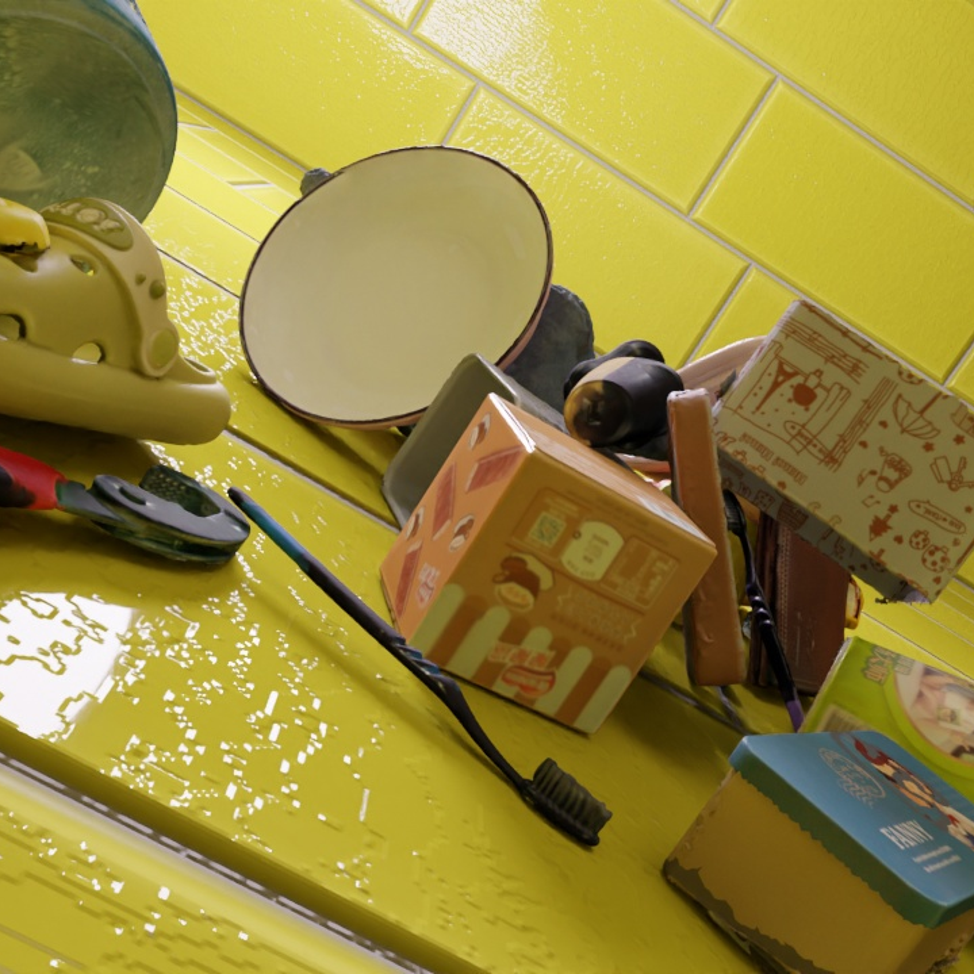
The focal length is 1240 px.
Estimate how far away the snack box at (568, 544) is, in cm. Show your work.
Edge pixels: (423, 494), (659, 642)
Actual size parallel to the image plane ≈ 11.5 cm
Apparent size = √((659 - 423)² + (642 - 494)²) = 279 px
Distance = focal length × actual size / apparent size = 1240 × 11.5 / 279 = 51.1 cm
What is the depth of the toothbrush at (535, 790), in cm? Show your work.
Edge pixels: (225, 492), (605, 826)
Actual size parallel to the image plane ≈ 17.9 cm
Apparent size = √((605 - 225)² + (826 - 492)²) = 506 px
Distance = focal length × actual size / apparent size = 1240 × 17.9 / 506 = 43.9 cm
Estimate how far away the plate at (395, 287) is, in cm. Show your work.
Edge pixels: (242, 287), (550, 287)
Actual size parallel to the image plane ≈ 18.1 cm
Apparent size = 550 - 242 = 308 px
Distance = focal length × actual size / apparent size = 1240 × 18.1 / 308 = 72.9 cm
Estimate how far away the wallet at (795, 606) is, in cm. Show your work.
Edge pixels: (764, 512), (757, 687)
Actual size parallel to the image plane ≈ 11.0 cm
Apparent size = √((764 - 757)² + (687 - 512)²) = 175 px
Distance = focal length × actual size / apparent size = 1240 × 11.0 / 175 = 77.9 cm
